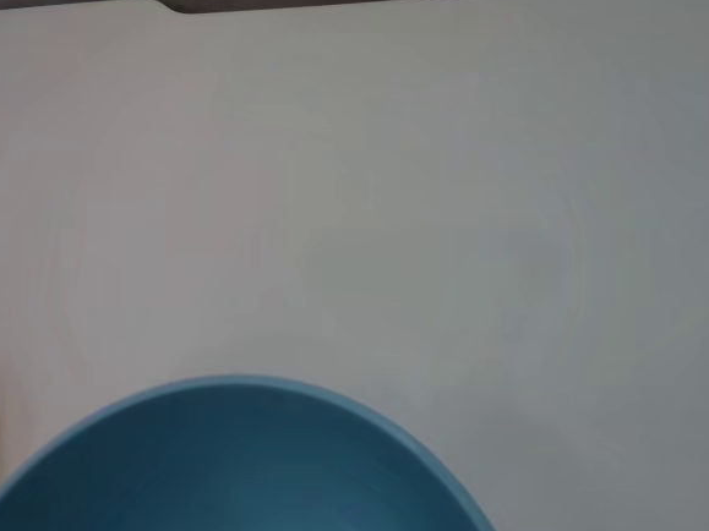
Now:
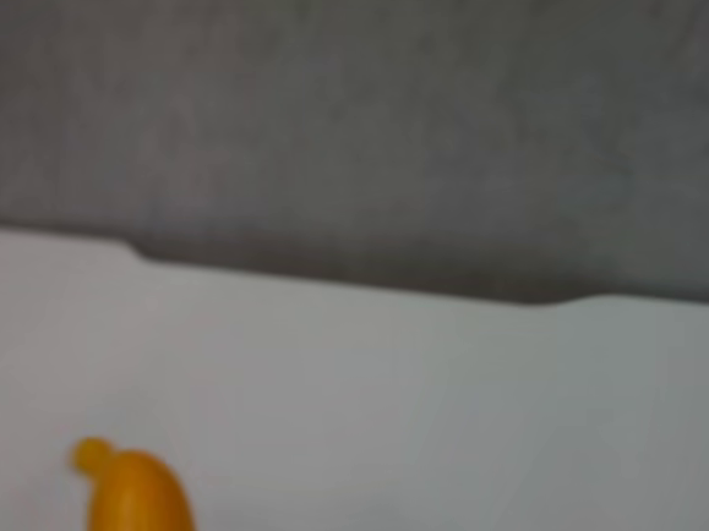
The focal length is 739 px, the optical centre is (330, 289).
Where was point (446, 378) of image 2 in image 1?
[574, 98]
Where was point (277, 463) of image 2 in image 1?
[377, 232]
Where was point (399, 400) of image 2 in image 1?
[516, 136]
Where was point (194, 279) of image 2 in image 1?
[244, 27]
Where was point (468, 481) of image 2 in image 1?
[617, 222]
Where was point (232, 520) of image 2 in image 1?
[335, 304]
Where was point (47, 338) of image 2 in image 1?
[95, 125]
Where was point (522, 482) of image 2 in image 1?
[689, 214]
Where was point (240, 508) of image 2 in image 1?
[343, 289]
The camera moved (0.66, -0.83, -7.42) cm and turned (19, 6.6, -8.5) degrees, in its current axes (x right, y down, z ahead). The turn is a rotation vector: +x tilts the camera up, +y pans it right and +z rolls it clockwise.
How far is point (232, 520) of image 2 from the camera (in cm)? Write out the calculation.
Match in image 1: (335, 304)
Lens distortion: small
Without the rotation = (335, 304) rotated by (-19, -6.6, 8.5) degrees = (225, 555)
Shift in y = 555 - 520 = 35 px
Pixels from centre = 555 - 289 = 266 px
Depth = (focal length * move down - pixels from centre * move ahead) / shift = (739 * (-0.83) - 266 * (-7.42)) / 35 = (-613.37 - (-1973.72)) / 35 = 1360.35 / 35 = 38.9 cm
